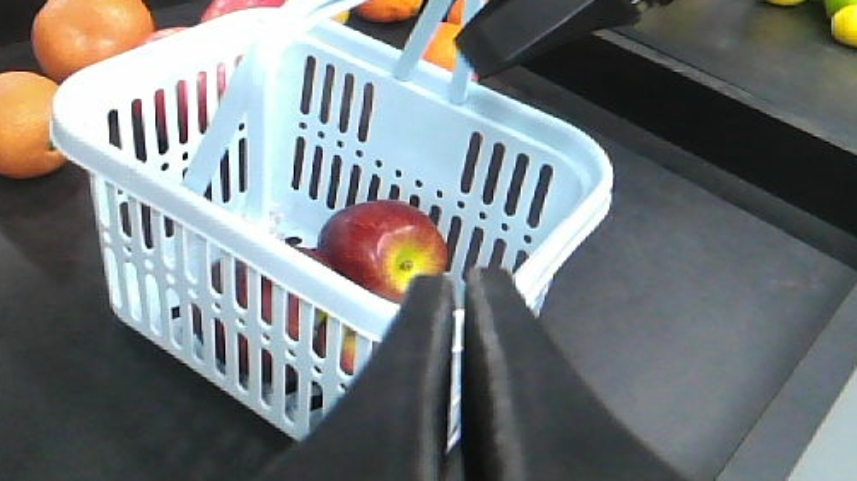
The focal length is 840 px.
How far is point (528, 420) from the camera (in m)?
0.079
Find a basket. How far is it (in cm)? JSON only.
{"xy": [219, 137], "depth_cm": 36.8}
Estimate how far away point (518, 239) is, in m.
0.521
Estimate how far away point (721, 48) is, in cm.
99.9
